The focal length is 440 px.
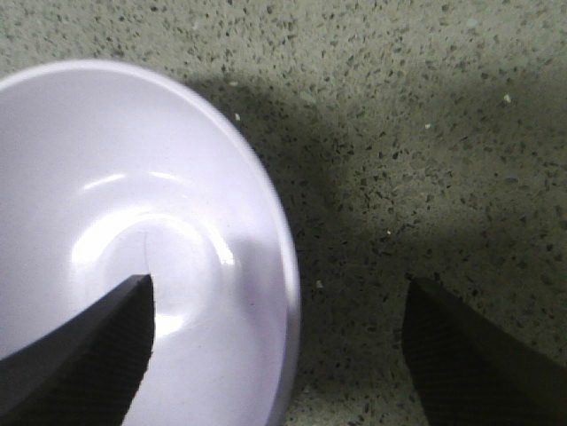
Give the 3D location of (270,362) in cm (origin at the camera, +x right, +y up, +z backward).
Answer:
(-0.4, -4.8, -12.8)

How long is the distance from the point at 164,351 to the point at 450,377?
9.8 centimetres

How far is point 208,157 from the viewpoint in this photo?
13.3 cm

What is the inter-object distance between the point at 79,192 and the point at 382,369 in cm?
11.8

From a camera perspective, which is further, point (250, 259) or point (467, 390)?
point (250, 259)

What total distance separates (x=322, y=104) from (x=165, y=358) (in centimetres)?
10.4

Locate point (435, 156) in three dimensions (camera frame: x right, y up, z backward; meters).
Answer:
(0.049, 0.014, -0.143)

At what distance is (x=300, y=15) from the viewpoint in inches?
6.32

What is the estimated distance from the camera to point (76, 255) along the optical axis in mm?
160

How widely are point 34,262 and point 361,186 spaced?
115mm

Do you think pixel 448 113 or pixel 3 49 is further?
pixel 3 49

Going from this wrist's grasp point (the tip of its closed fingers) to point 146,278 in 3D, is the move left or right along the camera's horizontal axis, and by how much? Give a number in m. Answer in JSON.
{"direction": "left", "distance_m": 0.035}

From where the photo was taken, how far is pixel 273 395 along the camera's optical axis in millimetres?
112

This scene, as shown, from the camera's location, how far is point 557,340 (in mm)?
127

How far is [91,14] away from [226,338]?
5.59 inches

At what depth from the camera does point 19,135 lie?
0.445 feet

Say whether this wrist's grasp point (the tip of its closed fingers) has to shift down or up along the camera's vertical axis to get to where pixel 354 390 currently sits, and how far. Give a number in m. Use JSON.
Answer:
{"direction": "down", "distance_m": 0.031}

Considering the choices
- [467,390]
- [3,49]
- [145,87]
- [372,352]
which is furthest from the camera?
[3,49]

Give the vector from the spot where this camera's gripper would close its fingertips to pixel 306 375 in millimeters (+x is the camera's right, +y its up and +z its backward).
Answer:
(7, -28, -23)

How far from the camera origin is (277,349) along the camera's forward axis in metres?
0.126

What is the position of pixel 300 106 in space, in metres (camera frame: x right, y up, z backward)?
(0.006, 0.033, -0.155)

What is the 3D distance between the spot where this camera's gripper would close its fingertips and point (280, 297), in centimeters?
0.3

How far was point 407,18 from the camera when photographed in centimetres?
15.1

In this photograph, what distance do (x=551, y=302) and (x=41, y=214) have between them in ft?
0.541

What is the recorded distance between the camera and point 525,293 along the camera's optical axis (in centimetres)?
13.1

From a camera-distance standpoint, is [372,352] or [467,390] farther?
[372,352]

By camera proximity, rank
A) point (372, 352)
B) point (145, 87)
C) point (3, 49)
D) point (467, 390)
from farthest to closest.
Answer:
1. point (3, 49)
2. point (372, 352)
3. point (145, 87)
4. point (467, 390)
